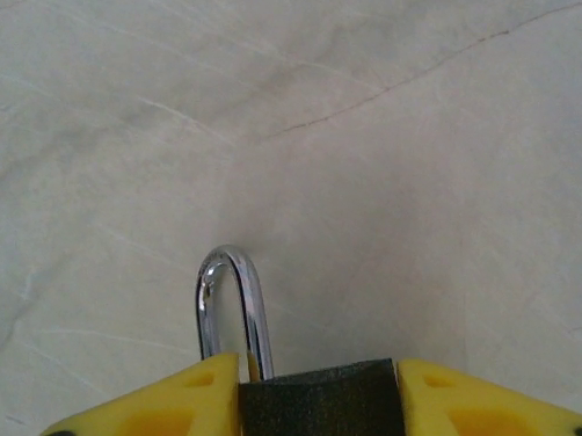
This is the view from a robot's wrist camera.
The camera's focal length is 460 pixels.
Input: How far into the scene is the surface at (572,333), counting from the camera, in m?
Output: 0.104 m
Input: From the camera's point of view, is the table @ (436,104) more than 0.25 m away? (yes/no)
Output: No
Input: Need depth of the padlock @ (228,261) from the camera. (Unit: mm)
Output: 109 mm
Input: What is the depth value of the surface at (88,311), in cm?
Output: 12.0 cm
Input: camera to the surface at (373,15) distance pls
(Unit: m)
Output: 0.107 m
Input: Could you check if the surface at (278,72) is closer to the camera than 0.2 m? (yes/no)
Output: Yes
